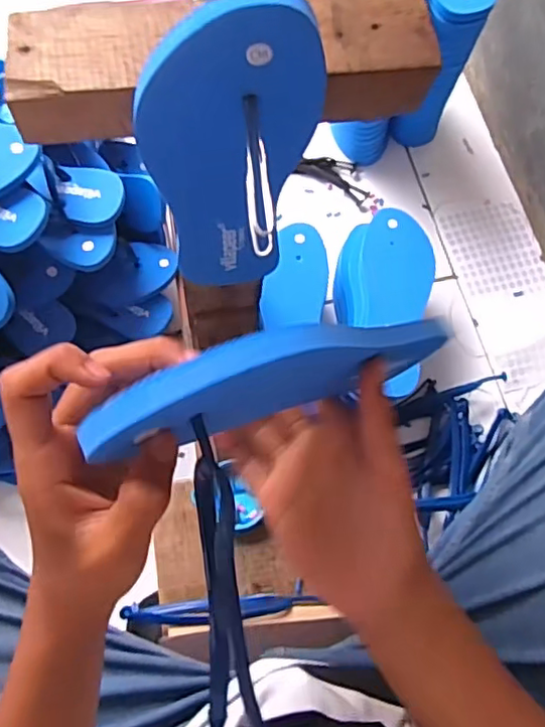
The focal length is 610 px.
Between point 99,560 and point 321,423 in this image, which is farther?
point 321,423

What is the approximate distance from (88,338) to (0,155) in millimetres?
242

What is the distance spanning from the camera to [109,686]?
0.481m

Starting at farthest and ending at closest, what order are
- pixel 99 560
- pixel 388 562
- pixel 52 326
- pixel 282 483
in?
pixel 52 326
pixel 282 483
pixel 388 562
pixel 99 560

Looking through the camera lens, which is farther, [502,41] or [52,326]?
[502,41]

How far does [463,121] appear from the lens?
0.939m

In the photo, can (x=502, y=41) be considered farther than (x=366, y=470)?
Yes

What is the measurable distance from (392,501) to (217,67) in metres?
0.231

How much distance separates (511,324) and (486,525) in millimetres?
398

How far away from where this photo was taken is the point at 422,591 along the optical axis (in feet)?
1.107

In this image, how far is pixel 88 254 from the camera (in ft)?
2.206

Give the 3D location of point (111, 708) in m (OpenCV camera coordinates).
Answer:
(-0.120, 0.250, 0.476)

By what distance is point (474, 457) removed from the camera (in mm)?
772

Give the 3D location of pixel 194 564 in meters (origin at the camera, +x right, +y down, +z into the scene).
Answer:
(-0.085, 0.209, 0.674)

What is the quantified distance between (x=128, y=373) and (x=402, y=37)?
21.2 centimetres

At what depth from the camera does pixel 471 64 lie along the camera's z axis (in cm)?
94.2

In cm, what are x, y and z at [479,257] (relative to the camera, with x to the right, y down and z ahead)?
(29.6, -15.8, 87.8)

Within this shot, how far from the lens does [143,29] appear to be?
11.21 inches

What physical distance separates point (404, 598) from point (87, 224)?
51.7 cm

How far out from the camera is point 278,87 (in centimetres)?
27.0

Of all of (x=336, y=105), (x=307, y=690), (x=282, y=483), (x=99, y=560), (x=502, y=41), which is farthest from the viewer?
(x=502, y=41)

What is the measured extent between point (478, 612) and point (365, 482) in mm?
243

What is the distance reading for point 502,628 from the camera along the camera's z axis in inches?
19.75
